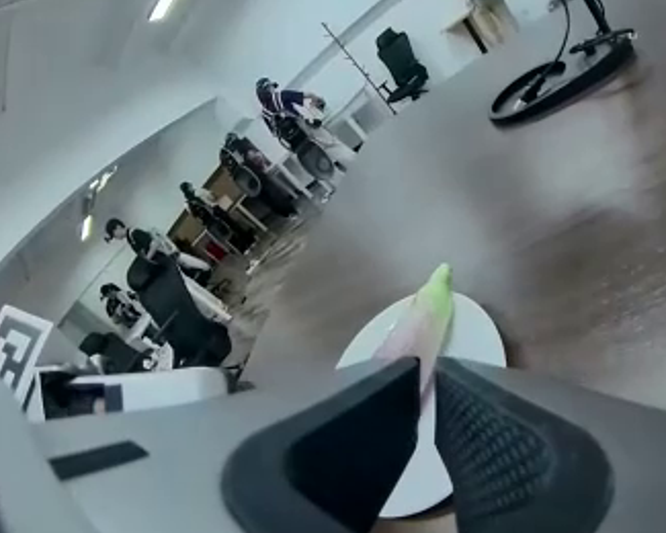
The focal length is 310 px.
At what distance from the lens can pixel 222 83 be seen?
4.369 meters

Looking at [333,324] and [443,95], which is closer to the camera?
[333,324]

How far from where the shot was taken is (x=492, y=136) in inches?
13.06

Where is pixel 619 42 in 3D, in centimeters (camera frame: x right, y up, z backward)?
(31.0, 25.3, -19.1)

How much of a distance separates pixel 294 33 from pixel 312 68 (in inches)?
20.62

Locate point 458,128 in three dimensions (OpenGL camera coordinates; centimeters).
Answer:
(19.2, 22.1, -43.3)

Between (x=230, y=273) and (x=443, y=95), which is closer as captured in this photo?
(x=443, y=95)

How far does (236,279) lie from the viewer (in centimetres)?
482.3

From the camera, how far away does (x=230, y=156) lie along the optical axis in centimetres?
404.3

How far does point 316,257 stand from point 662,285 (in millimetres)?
471

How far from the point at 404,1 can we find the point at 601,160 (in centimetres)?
396.1

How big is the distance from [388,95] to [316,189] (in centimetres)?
177.2

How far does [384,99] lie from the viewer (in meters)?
3.614

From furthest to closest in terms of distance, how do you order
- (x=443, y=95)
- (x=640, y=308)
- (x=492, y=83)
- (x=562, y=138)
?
(x=443, y=95) > (x=492, y=83) > (x=562, y=138) > (x=640, y=308)

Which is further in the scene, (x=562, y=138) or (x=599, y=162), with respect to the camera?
(x=562, y=138)

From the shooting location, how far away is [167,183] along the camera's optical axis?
4.732 metres

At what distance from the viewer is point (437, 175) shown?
38.3cm

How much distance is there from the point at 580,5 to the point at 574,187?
2.046 feet

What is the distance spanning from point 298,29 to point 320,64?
1.800 feet

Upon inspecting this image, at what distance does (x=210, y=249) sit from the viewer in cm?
538.4

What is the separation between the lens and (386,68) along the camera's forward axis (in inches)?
134.94

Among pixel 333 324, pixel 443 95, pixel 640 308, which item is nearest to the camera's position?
pixel 640 308

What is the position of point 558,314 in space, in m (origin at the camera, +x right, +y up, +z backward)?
(0.126, -0.033, -0.148)
